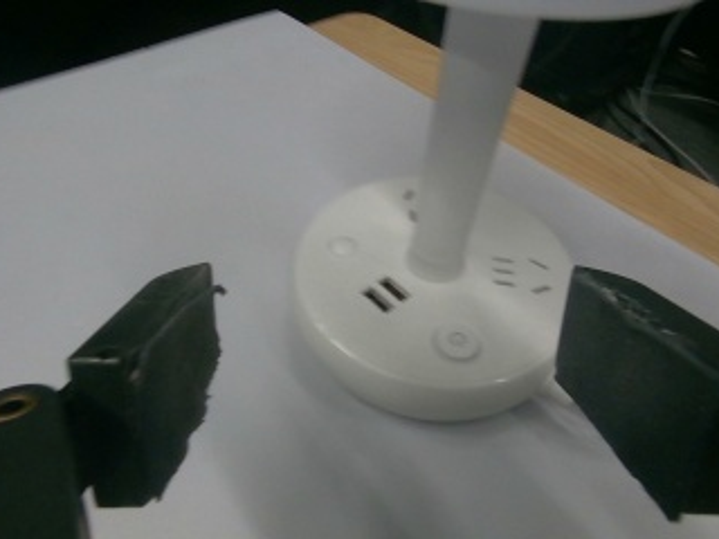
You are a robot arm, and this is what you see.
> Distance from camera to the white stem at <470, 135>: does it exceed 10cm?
yes
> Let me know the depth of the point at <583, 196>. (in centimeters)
Its depth is about 28.4cm.
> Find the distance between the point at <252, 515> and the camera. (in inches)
It's 6.4in away.
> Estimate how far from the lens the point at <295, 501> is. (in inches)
I'd say 6.6in.
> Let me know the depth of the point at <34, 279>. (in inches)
Close to 8.9in.
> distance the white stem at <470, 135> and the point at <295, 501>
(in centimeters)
I get 13.4cm.
